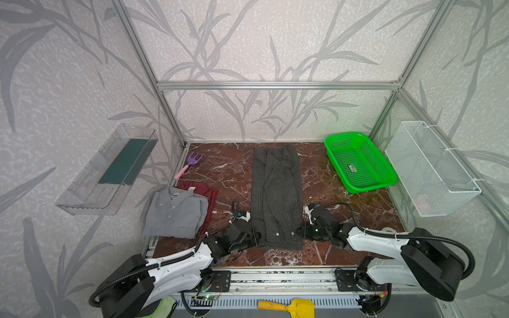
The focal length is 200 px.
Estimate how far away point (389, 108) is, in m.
1.058
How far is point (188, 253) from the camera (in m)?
0.541
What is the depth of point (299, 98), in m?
1.061
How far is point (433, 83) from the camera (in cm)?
81.0
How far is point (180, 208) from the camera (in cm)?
88.7
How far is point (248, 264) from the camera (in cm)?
80.2
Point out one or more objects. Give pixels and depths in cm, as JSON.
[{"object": "white wire mesh basket", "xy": [440, 184], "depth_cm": 63.0}, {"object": "purple pink toy rake", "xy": [193, 160], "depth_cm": 114.2}, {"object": "maroon folded shirt", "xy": [182, 184], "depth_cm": 102.5}]
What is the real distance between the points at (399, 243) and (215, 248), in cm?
51.2
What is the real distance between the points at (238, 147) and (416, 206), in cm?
92.7
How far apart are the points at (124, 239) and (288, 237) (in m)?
0.676
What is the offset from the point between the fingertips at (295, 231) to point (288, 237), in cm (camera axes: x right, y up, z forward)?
-3.1, -2.4, -0.6
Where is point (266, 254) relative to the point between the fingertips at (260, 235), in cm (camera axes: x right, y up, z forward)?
2.3, -7.2, -1.9
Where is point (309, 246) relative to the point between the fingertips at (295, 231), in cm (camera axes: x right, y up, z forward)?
5.5, -5.6, -2.3
